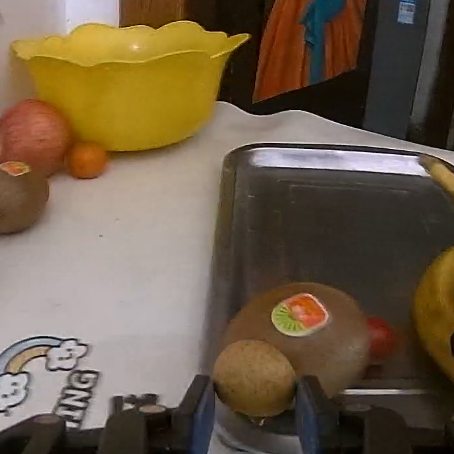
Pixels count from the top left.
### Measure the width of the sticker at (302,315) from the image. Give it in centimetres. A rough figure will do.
About 2 centimetres.

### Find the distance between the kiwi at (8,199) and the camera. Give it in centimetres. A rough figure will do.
About 29 centimetres.

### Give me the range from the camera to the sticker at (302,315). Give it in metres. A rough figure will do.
About 0.19 metres.

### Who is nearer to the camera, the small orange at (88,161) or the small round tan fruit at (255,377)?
The small round tan fruit.

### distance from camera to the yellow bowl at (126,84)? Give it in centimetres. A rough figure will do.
About 35 centimetres.

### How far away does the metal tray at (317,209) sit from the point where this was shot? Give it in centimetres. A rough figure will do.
About 36 centimetres.

